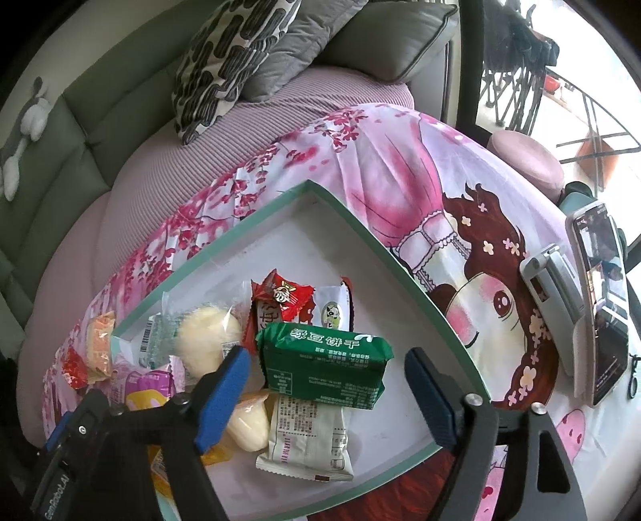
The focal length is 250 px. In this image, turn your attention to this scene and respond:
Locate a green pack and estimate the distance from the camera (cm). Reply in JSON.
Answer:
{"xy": [324, 360], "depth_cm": 13.1}

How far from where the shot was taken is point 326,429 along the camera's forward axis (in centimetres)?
13.6

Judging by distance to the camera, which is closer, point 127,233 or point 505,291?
point 505,291

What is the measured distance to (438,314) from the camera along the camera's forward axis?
0.476ft

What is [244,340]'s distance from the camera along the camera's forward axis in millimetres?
167

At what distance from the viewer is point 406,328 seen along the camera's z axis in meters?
0.17

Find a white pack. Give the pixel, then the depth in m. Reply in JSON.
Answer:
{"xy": [309, 437], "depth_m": 0.135}

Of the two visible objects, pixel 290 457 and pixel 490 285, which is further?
pixel 490 285

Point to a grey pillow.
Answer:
(304, 43)

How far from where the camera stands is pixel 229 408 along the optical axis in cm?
8.4

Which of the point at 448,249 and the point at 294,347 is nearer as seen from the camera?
the point at 294,347

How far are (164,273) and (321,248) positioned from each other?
0.637 ft

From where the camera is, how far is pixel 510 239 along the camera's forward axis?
17.8 cm

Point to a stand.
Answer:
(560, 304)

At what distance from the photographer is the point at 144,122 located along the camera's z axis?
512mm

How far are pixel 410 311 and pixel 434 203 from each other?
11.0 centimetres

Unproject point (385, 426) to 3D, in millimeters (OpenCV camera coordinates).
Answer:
(41, 99, 146)

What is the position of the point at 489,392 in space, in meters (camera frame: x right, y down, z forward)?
(0.118, 0.078, 0.135)

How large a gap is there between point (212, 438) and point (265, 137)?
0.39 meters

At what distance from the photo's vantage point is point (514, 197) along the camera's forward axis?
0.19 meters

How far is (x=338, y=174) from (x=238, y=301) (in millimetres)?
171
